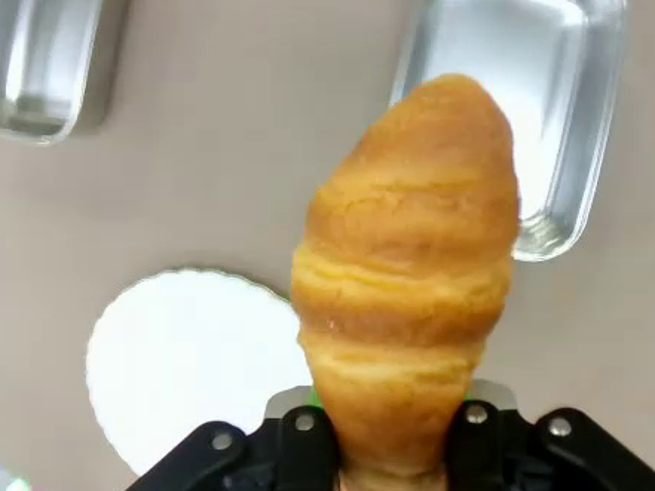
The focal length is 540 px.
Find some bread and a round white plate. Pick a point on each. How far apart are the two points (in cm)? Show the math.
Bread: pixel (400, 281), depth ≈ 10.4 cm
Round white plate: pixel (192, 347), depth ≈ 38.8 cm
Difference across the image ≈ 16.6 cm
Depth difference = 38.8 - 10.4 = 28.4 cm
Distance = sqrt(difference across the image^2 + depth difference^2) = sqrt(16.6^2 + 28.4^2) = 32.9 cm
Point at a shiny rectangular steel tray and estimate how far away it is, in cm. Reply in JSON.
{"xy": [37, 60], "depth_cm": 36.7}
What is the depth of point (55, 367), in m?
0.41
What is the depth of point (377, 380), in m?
0.10
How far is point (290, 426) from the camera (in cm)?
10.3
